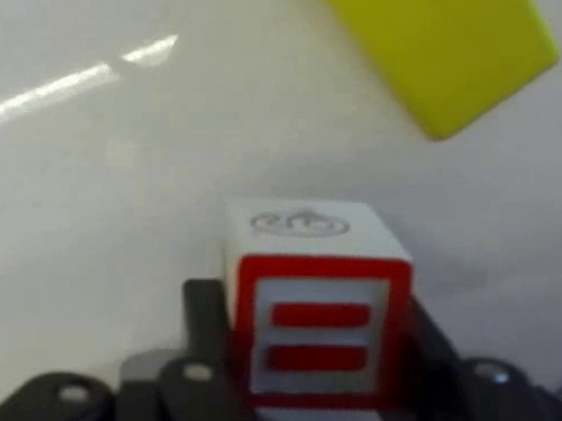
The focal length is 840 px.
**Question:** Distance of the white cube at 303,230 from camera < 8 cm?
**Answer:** no

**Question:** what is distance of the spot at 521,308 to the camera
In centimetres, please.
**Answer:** 19.8 cm

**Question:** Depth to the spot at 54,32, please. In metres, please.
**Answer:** 0.171 m

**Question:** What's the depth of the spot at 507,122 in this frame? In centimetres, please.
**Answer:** 18.3 cm

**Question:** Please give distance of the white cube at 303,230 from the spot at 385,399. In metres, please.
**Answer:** 0.034 m

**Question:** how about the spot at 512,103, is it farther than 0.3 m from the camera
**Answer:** no

